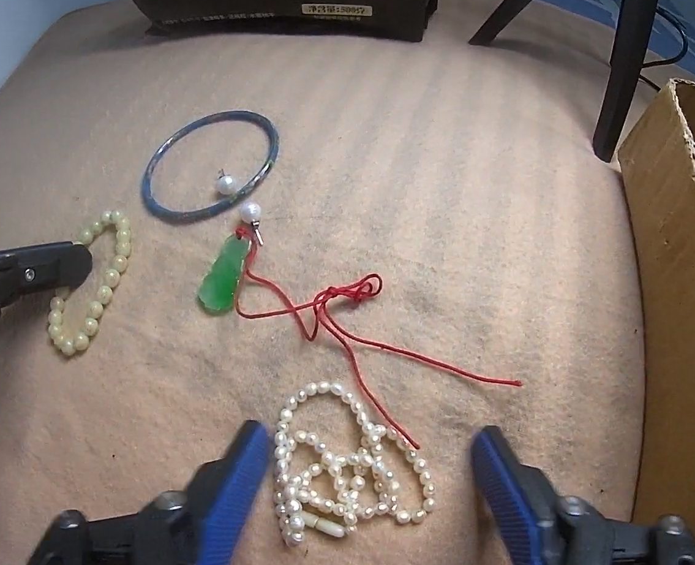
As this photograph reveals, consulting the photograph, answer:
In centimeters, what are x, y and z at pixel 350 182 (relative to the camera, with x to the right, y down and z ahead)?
(0.1, -4.2, 15.5)

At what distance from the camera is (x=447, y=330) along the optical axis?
12.4 cm

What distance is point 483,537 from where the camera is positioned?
0.093 m

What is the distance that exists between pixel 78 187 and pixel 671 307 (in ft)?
0.937

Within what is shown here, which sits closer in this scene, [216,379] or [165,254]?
[216,379]

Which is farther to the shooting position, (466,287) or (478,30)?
(478,30)

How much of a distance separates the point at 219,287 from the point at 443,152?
0.112 meters

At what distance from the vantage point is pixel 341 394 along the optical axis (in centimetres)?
11.7

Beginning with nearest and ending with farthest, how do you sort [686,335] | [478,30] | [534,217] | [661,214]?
[686,335], [661,214], [534,217], [478,30]

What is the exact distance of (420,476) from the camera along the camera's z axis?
10.3 centimetres

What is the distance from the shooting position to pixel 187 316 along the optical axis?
133 millimetres

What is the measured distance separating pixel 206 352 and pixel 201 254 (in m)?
0.041

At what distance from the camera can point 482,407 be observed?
0.112 m

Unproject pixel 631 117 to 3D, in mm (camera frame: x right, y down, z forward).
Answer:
(184, -118, 181)

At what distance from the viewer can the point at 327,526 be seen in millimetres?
97

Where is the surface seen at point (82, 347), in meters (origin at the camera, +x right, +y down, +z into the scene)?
(-0.113, 0.023, 0.129)

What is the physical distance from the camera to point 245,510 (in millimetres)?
84

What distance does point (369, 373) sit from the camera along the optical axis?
120 millimetres

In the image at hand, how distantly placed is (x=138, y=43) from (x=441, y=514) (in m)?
0.391

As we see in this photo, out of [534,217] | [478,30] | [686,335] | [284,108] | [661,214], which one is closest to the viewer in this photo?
[686,335]

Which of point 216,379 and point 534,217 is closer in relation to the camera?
point 216,379

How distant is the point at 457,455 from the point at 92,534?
0.351 ft

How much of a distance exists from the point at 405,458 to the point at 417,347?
0.121 ft
